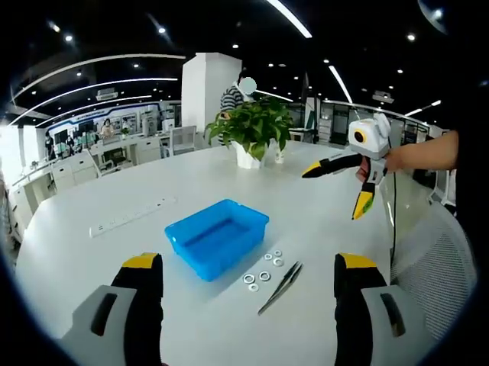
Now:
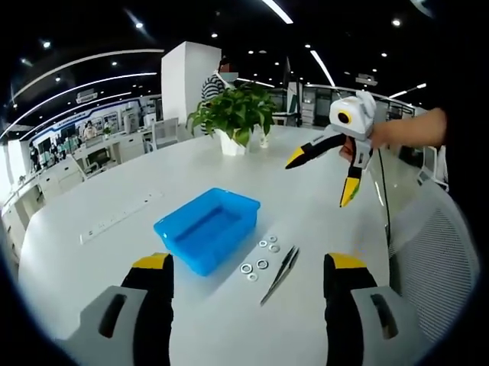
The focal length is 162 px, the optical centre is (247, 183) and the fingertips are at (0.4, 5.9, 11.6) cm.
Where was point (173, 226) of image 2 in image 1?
[184, 232]
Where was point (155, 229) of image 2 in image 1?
[166, 233]
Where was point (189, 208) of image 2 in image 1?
[200, 216]
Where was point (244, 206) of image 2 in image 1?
[253, 219]
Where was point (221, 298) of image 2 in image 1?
[222, 304]
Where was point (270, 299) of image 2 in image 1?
[269, 310]
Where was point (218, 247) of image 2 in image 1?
[225, 255]
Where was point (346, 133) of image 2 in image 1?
[362, 152]
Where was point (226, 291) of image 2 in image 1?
[228, 298]
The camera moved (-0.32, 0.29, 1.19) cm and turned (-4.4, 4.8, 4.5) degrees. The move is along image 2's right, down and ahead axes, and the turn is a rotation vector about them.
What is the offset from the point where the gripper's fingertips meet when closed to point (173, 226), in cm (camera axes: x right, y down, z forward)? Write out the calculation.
Match in image 1: (184, 232)
Lens distortion: small
Corrected for the turn = (184, 232) rotated by (4.4, -4.8, -4.5) degrees = (173, 226)
Parallax in x = 173 − 173 = 0 px, too small to triangulate
Estimated depth ≈ 27.4 cm
Right of the camera ≈ -13.9 cm
Down from the camera ≈ 8.2 cm
Offset = (right, down, depth) − fingertips = (-13.9, 8.2, 27.4) − (0.4, 5.9, 11.6) = (-14.3, 2.3, 15.8) cm
Between the fingers? no
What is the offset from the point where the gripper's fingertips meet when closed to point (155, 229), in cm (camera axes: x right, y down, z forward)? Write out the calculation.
Match in image 1: (166, 233)
Lens distortion: too large to triangulate
Estimated depth ≈ 22.8 cm
Right of the camera ≈ -15.3 cm
Down from the camera ≈ 7.7 cm
Offset = (right, down, depth) − fingertips = (-15.3, 7.7, 22.8) − (0.4, 5.9, 11.6) = (-15.7, 1.8, 11.2) cm
Between the fingers? no
